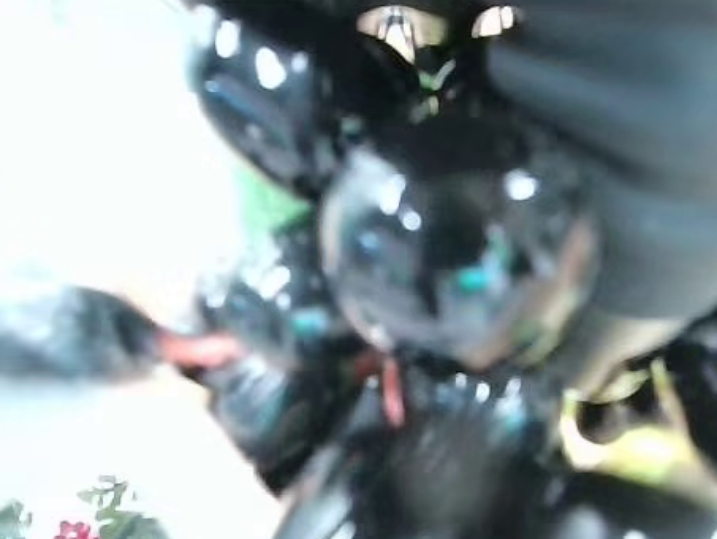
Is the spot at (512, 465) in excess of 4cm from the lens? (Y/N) Y.
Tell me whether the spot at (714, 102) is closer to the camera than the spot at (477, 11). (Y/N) Y.
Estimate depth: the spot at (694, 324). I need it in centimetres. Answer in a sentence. Judging by eye, the spot at (694, 324) is 7.2cm from the camera.
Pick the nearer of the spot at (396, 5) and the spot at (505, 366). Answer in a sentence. Out of the spot at (396, 5) and the spot at (505, 366), closest to the camera is the spot at (505, 366).
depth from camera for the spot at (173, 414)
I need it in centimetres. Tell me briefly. The scene depth at the spot at (173, 414) is 7.9cm.
